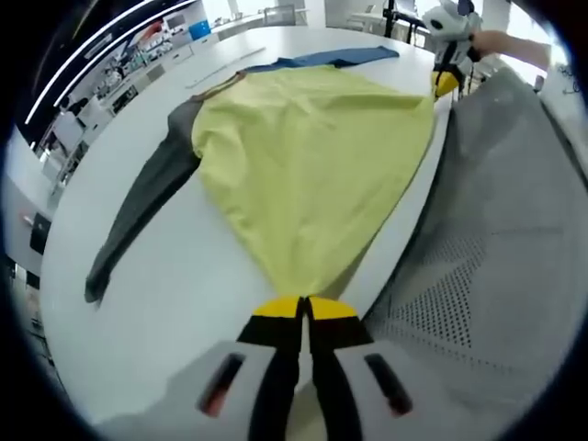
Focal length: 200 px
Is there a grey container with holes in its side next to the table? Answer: Yes, a grey container with holes in its side is next to the table.
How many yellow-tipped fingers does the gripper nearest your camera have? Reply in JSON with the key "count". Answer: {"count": 2}
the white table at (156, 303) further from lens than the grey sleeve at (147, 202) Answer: No
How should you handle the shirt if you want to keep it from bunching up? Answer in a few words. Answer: Grip its edges and lift gently.
